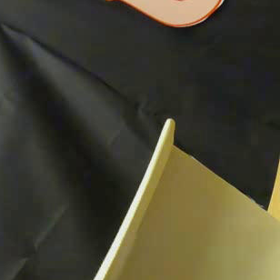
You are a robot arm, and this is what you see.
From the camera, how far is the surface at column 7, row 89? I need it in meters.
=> 0.881
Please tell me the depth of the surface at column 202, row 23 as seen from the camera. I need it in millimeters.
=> 709
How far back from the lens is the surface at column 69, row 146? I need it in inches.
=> 33.2
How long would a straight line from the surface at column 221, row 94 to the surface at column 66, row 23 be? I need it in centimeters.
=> 54.9
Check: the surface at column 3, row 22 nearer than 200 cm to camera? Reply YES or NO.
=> YES
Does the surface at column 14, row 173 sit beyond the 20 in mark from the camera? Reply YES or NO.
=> YES
